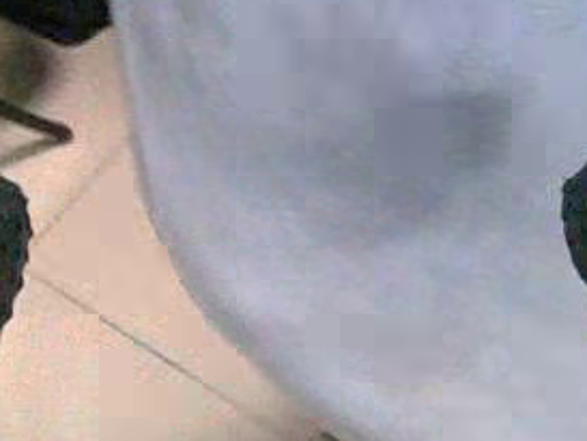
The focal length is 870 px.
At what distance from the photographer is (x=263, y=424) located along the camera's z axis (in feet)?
2.821

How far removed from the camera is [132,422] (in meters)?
0.860

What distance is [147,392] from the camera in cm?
87.2

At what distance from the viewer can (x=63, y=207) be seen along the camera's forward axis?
3.105 ft
